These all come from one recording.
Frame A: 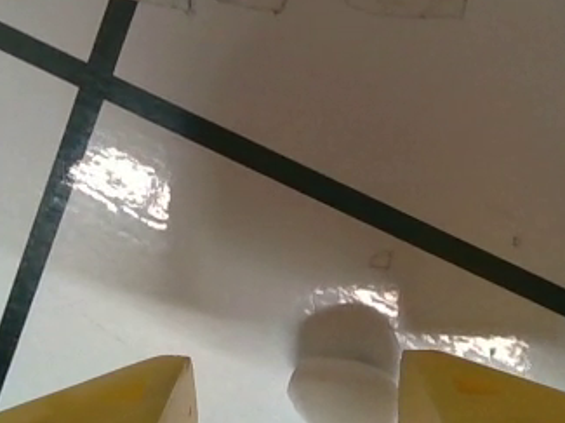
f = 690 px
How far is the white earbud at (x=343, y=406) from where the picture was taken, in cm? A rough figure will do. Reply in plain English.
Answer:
Roughly 11 centimetres.
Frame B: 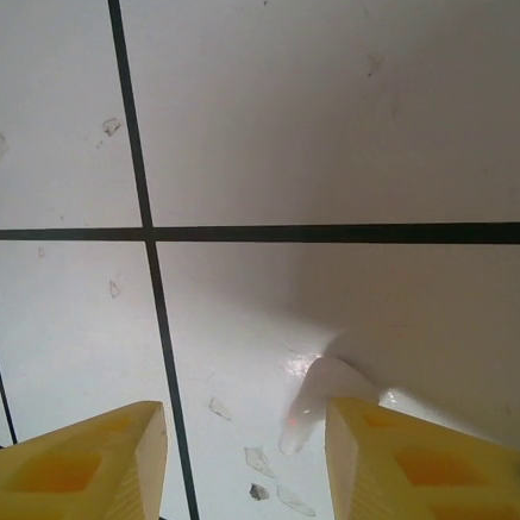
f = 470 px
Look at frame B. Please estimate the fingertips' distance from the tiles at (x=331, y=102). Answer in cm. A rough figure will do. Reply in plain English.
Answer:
It measures 7 centimetres.
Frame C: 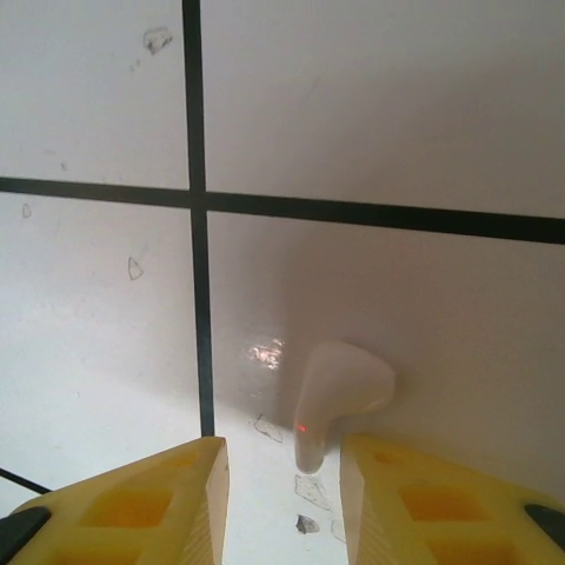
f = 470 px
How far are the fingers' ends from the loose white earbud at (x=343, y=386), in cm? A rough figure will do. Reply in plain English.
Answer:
I'd put it at 2 centimetres.
